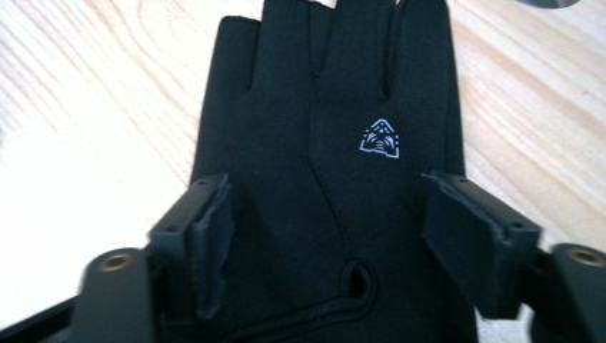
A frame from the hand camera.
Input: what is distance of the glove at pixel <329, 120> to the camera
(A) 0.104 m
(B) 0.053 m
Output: A
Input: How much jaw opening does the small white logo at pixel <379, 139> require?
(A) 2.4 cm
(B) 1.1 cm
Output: B
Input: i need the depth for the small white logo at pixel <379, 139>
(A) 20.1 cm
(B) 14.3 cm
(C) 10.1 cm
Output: C
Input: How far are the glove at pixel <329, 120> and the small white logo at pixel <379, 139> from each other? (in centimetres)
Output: 1.8 cm
